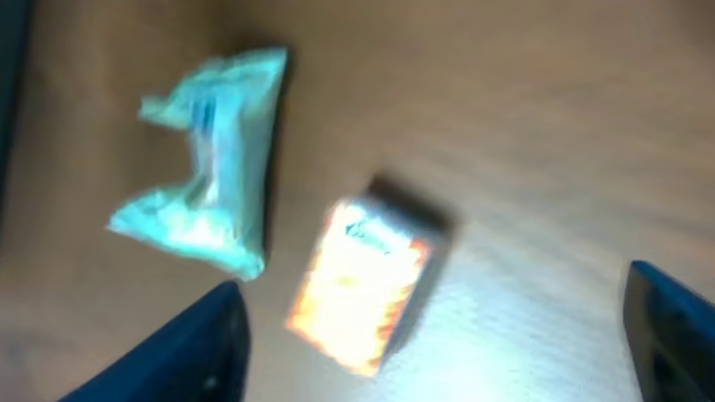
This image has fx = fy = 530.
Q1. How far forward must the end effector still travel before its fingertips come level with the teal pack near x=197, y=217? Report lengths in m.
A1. 0.162

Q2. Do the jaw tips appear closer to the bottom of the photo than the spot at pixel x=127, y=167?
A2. yes

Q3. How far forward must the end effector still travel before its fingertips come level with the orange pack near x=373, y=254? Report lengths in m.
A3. 0.130

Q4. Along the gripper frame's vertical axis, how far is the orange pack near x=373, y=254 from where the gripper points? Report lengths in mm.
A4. 88 down

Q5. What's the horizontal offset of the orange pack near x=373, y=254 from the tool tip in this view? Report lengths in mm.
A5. 24 left

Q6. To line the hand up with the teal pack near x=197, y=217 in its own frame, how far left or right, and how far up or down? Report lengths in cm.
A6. 12.1 left, 9.0 down

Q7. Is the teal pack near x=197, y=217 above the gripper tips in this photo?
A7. yes

